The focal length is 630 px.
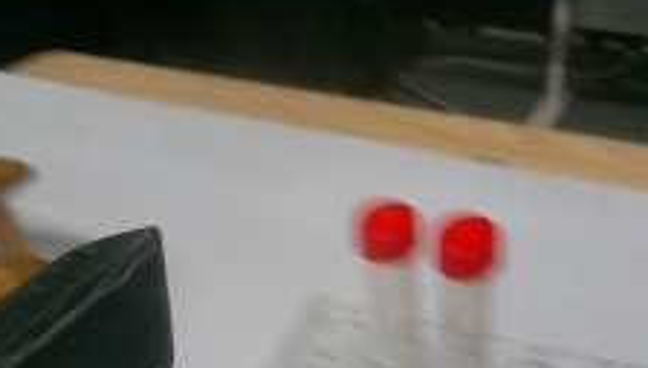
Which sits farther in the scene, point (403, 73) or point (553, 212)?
point (403, 73)

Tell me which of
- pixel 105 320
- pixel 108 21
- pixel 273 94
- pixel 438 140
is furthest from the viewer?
pixel 108 21

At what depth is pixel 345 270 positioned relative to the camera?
1.217 ft

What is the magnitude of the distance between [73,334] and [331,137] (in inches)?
17.31

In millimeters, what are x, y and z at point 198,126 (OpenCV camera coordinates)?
(-102, -47, 543)

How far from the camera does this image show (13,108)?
613 millimetres

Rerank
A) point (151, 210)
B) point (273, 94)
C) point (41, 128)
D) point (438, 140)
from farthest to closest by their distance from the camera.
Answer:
point (273, 94) → point (41, 128) → point (438, 140) → point (151, 210)

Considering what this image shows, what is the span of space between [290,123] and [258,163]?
104 mm

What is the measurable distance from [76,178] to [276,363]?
1.059ft

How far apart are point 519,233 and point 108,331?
33.8cm

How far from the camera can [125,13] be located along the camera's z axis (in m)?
1.726

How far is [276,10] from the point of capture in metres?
1.649

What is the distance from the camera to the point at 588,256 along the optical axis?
351mm

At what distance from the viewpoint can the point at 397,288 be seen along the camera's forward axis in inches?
7.83

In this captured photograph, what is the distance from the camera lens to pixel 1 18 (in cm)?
141.1

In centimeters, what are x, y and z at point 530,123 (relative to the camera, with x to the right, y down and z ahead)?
(56.6, -16.7, 166.9)

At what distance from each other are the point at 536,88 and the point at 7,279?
5.716 feet

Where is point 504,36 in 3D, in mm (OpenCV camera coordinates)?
(658, -535, 2240)

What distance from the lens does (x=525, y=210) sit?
0.396m

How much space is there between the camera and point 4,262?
1.203ft

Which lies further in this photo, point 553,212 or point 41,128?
point 41,128

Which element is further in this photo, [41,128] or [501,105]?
[501,105]

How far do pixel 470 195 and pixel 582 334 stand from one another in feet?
0.448
